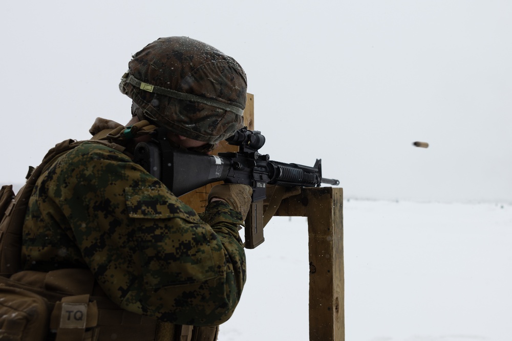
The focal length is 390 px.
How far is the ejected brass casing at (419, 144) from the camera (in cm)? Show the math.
Edges: (412, 143), (429, 145)
Actual size ~ 19.2 cm
Apparent size = sqrt((429 - 412)**2 + (145 - 143)**2) = 17 px
Distance from the camera = focal length * actual size / apparent size = 390 * 19.2 / 17 = 440.5 cm
